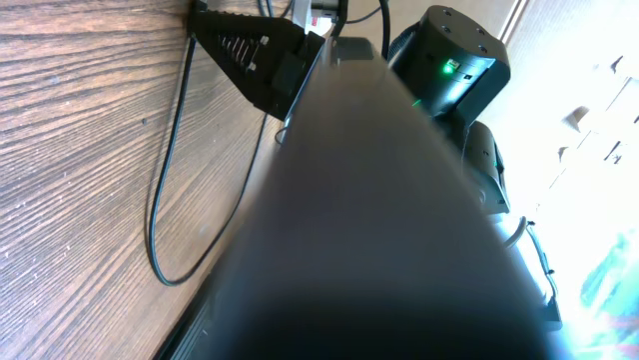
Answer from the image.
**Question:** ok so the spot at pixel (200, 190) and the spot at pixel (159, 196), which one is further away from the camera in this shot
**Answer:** the spot at pixel (200, 190)

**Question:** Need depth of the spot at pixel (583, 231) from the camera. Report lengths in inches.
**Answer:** 38.9 inches

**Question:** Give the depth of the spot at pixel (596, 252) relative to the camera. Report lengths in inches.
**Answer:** 39.9 inches

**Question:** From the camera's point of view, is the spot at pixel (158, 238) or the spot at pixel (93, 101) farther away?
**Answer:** the spot at pixel (158, 238)

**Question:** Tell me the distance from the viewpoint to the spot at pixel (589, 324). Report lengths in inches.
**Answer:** 45.6 inches

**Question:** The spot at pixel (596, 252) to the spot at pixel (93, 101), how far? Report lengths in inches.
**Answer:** 52.3 inches

